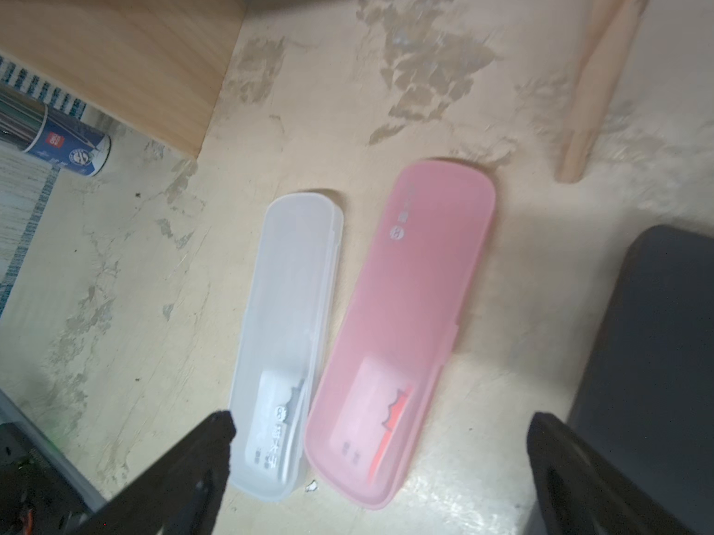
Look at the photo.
(1) The gripper must shift which way to line up with the floor pink case at x=412, y=326, left or right? Format: JSON
Solution: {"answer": "right"}
(2) Distance the end effector must still advance to come level with the floor pink case at x=412, y=326 (centimeters)? Format: JSON
Solution: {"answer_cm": 11.6}
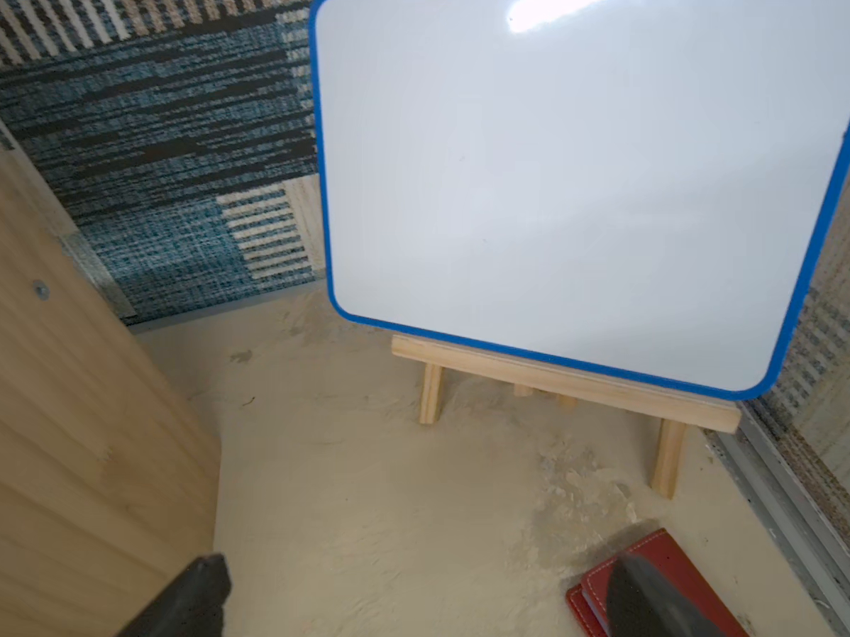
(3) The gripper must shift which way to line up with the wallet at x=590, y=618, left or right? Format: JSON
Solution: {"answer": "right"}
(4) Distance the end effector must still advance to come level with the wallet at x=590, y=618 (centimeters)? Format: JSON
Solution: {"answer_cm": 12.0}
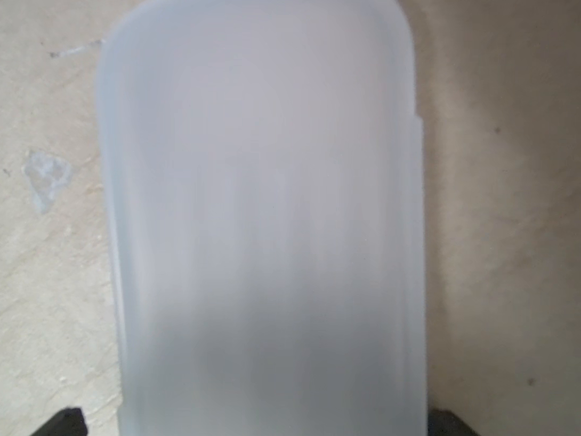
(5) Distance the end effector must still advance to come level with the frosted case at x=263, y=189 (centimeters)? Format: JSON
Solution: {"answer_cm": 3.1}
